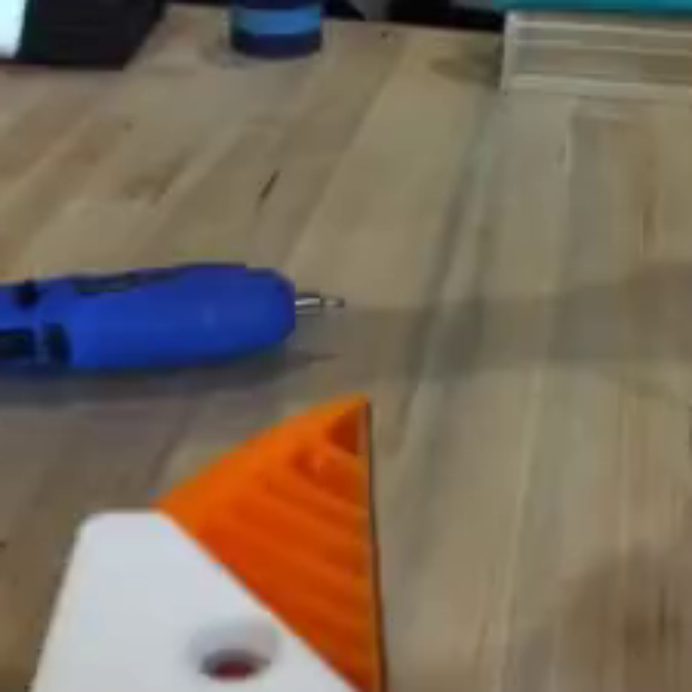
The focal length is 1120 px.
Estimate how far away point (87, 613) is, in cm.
14.3
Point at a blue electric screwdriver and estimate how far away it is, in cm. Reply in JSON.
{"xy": [179, 318], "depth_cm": 48.8}
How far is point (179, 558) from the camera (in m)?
0.15
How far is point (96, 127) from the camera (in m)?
0.74
